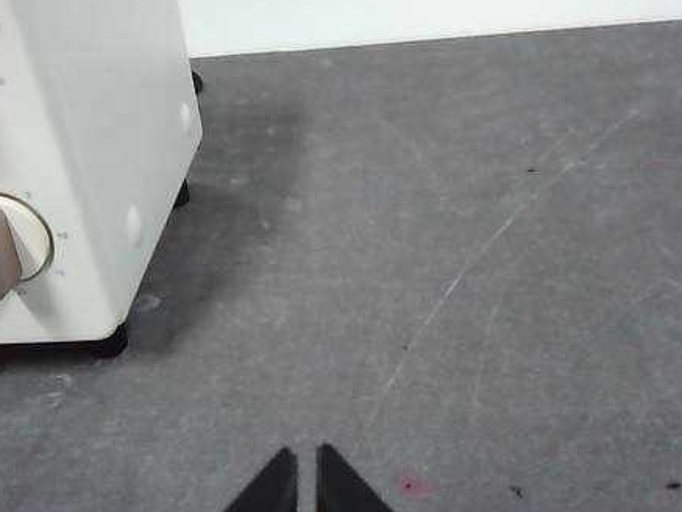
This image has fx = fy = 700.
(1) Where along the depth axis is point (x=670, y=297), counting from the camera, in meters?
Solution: About 0.332 meters.
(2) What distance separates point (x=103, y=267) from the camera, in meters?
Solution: About 0.271 meters.
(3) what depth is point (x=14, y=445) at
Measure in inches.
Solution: About 10.8 inches.
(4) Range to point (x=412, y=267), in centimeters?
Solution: About 36.7 centimeters.
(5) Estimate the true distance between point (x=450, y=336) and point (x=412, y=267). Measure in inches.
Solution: About 2.3 inches.
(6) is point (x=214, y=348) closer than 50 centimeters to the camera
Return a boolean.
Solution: True
